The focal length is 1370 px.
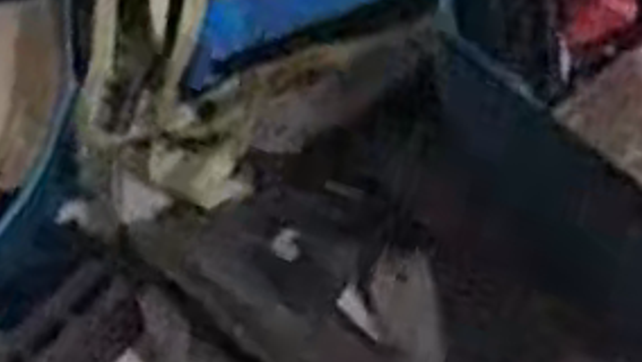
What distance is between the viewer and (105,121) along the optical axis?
765 mm

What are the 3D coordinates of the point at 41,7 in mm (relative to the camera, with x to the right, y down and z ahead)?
(-160, -99, 784)

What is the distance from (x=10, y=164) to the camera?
29.86 inches

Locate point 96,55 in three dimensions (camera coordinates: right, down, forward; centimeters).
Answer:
(-12.8, -7.2, 77.9)

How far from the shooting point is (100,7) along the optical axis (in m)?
0.788

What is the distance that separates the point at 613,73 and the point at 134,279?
263 mm

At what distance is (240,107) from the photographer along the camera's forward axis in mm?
766

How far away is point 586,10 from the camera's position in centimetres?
62.5

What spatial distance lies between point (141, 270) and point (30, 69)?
0.150 meters

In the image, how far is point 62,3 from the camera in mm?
783

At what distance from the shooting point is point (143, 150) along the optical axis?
0.767 metres

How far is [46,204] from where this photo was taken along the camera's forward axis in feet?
2.439

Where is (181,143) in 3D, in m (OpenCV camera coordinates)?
(-0.078, -0.021, 0.768)

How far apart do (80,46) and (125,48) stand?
2.6 cm

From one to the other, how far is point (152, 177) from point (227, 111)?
0.055 meters

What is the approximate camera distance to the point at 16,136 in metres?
0.763

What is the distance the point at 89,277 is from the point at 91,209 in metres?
0.077

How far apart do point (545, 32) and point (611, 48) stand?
0.031m
